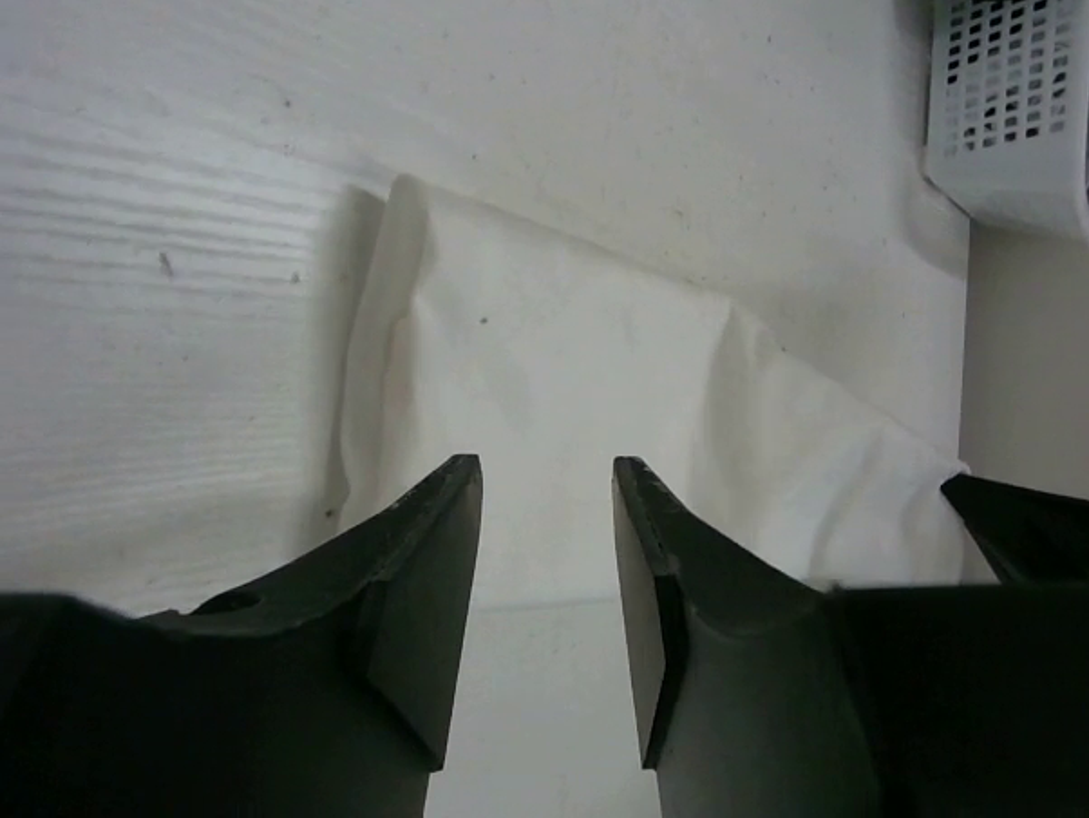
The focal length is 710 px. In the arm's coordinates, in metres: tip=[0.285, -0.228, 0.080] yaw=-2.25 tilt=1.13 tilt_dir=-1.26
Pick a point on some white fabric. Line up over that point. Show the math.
White fabric: at (579, 368)
Going straight down, the gripper lands at: (372, 452)
Error right in the picture ≈ 0.069 m
Error up in the picture ≈ 0.023 m
Picture right, in the arm's axes = (cos(yaw), sin(yaw)) = (cos(-2.25), sin(-2.25)) = (-0.628, -0.778)
Picture up, in the arm's axes = (-sin(yaw), cos(yaw)) = (0.778, -0.628)
Move = error right × picture right + error up × picture up = 0.069 × (-0.628, -0.778) + 0.023 × (0.778, -0.628) = (-0.025, -0.068) m
New position = tip + move = (0.285, -0.228) + (-0.025, -0.068) = (0.260, -0.296) m
Distance to move = √((-0.025)² + (-0.068)²) = 0.072 m
Lined up to begin with (within 0.02 m)? 0.072 ≥ 0.02, so no
